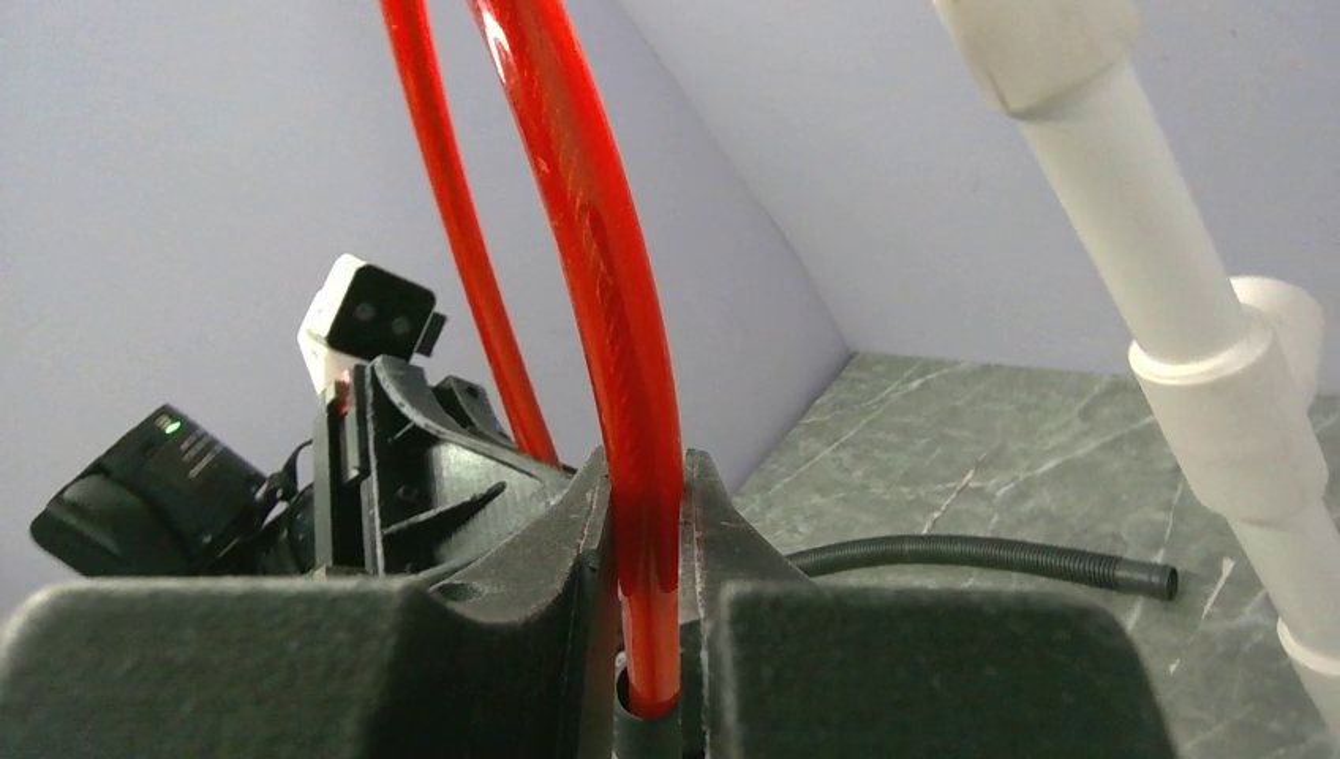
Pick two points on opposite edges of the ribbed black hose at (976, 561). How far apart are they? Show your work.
True size: about 31.4 cm
Opposite edges: (802, 550), (1176, 575)
Size in pixels = sqrt((1176 - 802)^2 + (575 - 550)^2) = 375 px
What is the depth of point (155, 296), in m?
0.616
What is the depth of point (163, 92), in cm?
60.7
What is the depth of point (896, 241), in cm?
74.1
